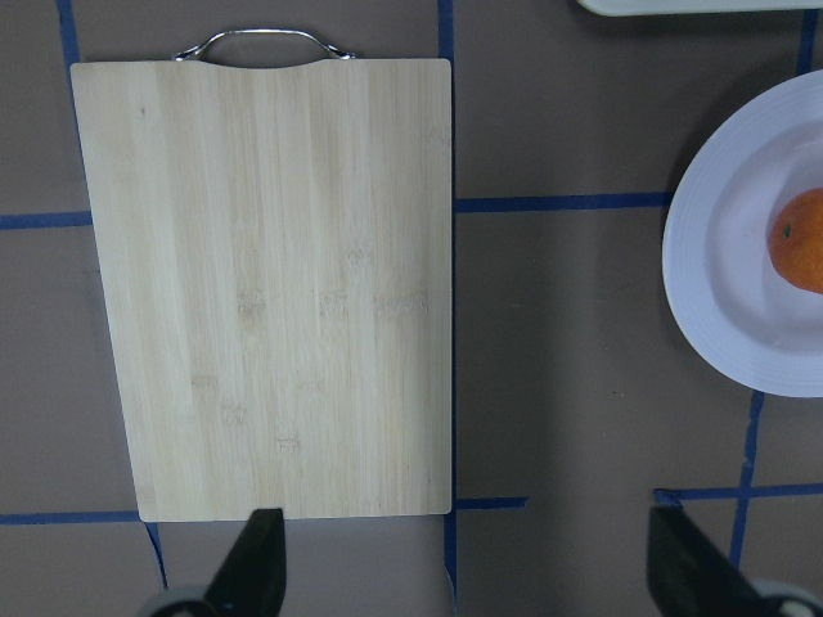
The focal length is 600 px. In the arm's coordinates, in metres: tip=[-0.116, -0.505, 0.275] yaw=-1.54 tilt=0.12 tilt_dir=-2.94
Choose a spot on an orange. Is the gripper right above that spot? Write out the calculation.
Orange: pixel (795, 237)
Where the gripper would land: (427, 306)
Offset right in the image ≈ 0.251 m
Offset up in the image ≈ 0.045 m
Image right, in the arm's axes = (cos(yaw), sin(yaw)) = (cos(-1.54), sin(-1.54)) = (0.031, -1.000)
Image up, in the arm's axes = (-sin(yaw), cos(yaw)) = (1.000, 0.031)
Move = offset right * image right + offset up * image up = 0.251 * (0.031, -1.000) + 0.045 * (1.000, 0.031) = (0.053, -0.250) m
Target = tip + move = (-0.116, -0.505) + (0.053, -0.250) = (-0.063, -0.755) m
Distance to move = sqrt(0.053^2 + (-0.250)^2) = 0.256 m
Lined up (within 0.02 m)? 0.256 >= 0.02, so no
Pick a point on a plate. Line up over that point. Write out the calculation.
Plate: pixel (755, 327)
Where the gripper would land: (427, 306)
Offset right in the image ≈ 0.235 m
Offset up in the image ≈ -0.019 m
Image right, in the arm's axes = (cos(yaw), sin(yaw)) = (cos(-1.54), sin(-1.54)) = (0.031, -1.000)
Image up, in the arm's axes = (-sin(yaw), cos(yaw)) = (1.000, 0.031)
Move = offset right * image right + offset up * image up = 0.235 * (0.031, -1.000) + (-0.019) * (1.000, 0.031) = (-0.012, -0.236) m
Target = tip + move = (-0.116, -0.505) + (-0.012, -0.236) = (-0.128, -0.741) m
Distance to move = sqrt((-0.012)^2 + (-0.236)^2) = 0.236 m
Already lined up (within 0.02 m)? 0.236 >= 0.02, so no
